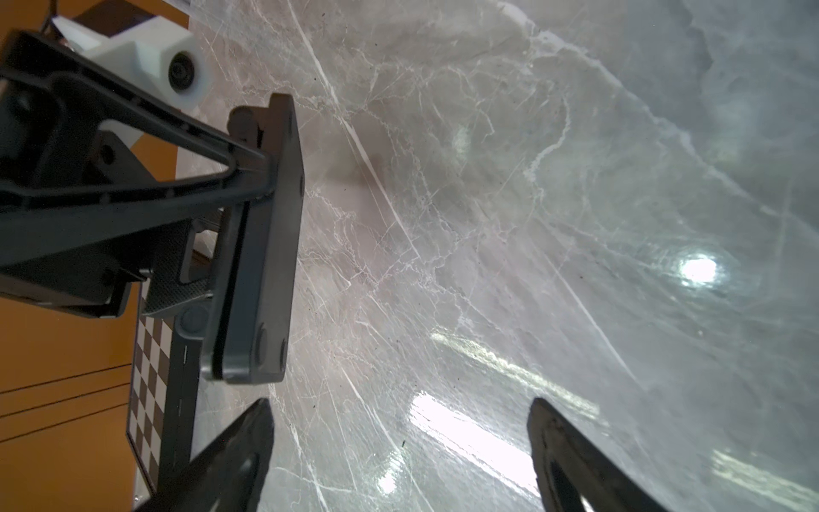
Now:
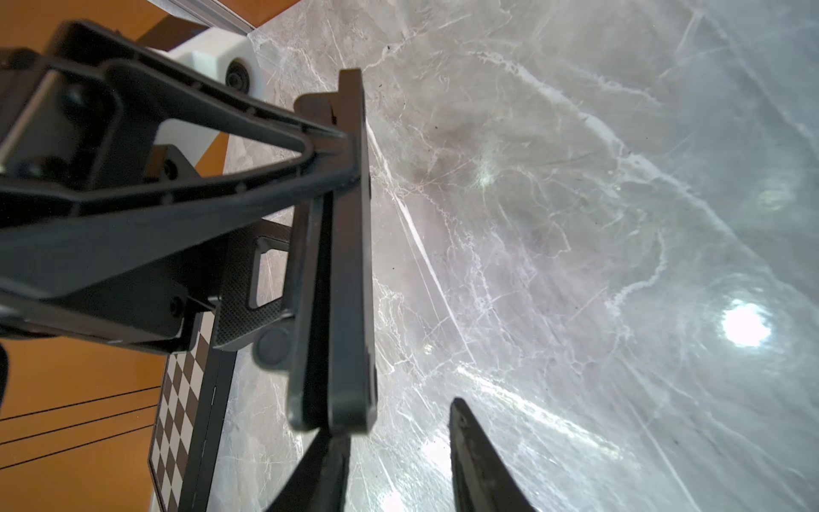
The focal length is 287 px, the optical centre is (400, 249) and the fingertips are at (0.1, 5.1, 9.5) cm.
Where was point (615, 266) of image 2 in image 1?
[530, 136]
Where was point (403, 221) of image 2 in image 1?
[351, 142]
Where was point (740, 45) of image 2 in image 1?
out of view
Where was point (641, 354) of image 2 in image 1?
[553, 209]
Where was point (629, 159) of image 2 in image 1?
[539, 37]
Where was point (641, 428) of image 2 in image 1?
[554, 273]
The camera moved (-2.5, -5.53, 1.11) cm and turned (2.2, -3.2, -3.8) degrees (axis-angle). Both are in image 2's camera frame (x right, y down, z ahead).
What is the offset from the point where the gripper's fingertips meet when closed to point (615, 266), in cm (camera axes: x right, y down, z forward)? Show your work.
Same point in image 1: (530, 136)
Lens distortion: small, but non-square pixels can throw off triangulation
Depth ≈ 14.7 cm
Right of the camera = (x - centre x) · depth / focal length = (615 - 400) · 14.7 / 287 = 11.0 cm
Down from the camera = (y - centre y) · depth / focal length = (266 - 249) · 14.7 / 287 = 0.9 cm
Offset = (right, down, depth) - fingertips = (11.0, 0.9, 14.7) - (0.1, 5.1, 9.5) = (10.9, -4.2, 5.2) cm
Is that point where the fingertips would close? no
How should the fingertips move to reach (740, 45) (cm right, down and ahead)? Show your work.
Same point in image 1: out of view, so can't triangulate
Depth ≈ 12.7 cm
Right of the camera ≈ 15.1 cm
Down from the camera ≈ -8.4 cm
Offset = (right, down, depth) - fingertips = (15.1, -8.4, 12.7) - (0.1, 5.1, 9.5) = (15.0, -13.5, 3.2) cm
Is that point where the fingertips would close? no
